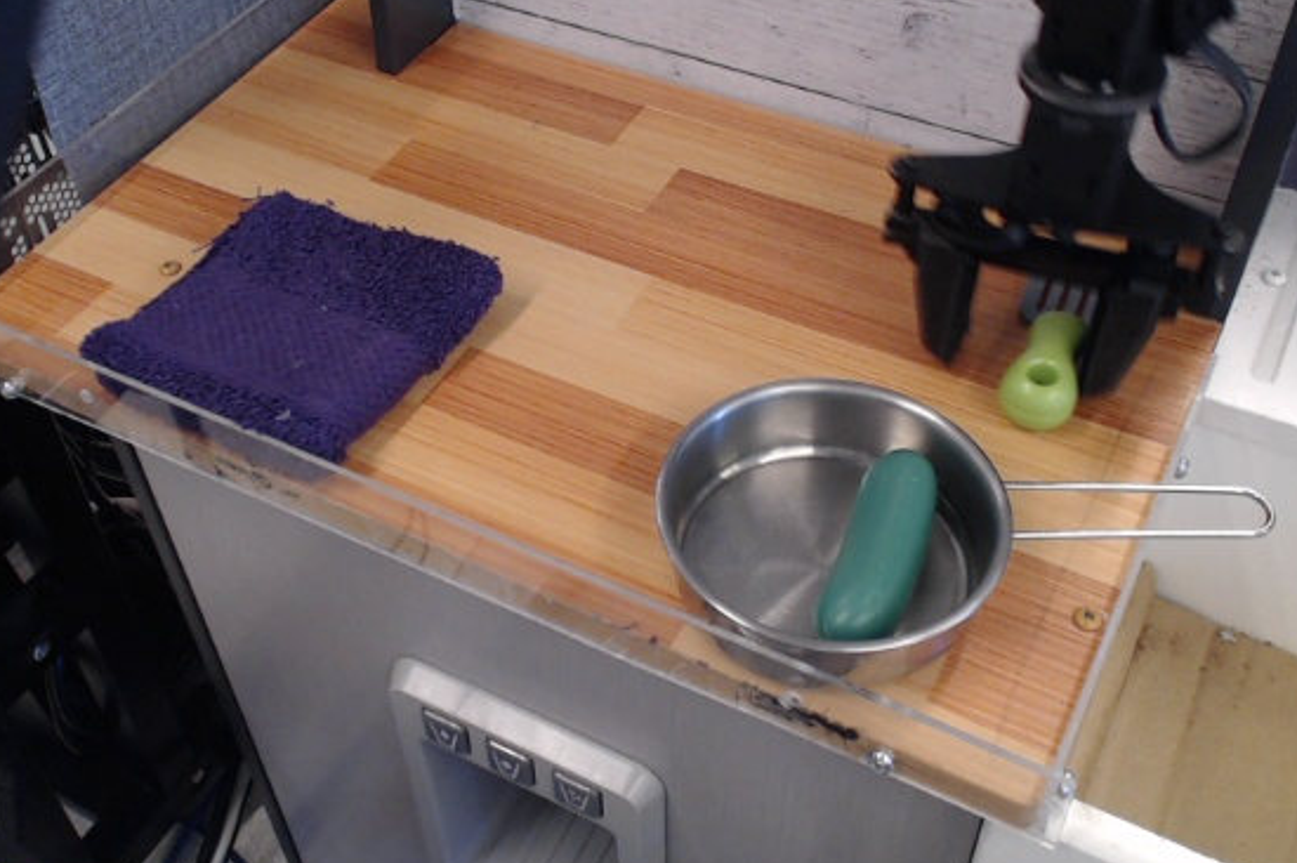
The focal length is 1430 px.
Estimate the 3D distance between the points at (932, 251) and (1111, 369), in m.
0.067
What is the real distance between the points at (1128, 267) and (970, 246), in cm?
4.7
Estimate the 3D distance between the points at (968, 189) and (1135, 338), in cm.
6.8
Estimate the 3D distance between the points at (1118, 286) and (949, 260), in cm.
5.1
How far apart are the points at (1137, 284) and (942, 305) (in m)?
0.062
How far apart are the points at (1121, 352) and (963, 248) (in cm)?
5.8
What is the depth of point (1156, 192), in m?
0.434
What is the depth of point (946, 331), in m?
0.468
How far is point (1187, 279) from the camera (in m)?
0.432
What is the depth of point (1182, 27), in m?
0.376
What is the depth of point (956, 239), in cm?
44.3
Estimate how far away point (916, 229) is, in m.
0.458
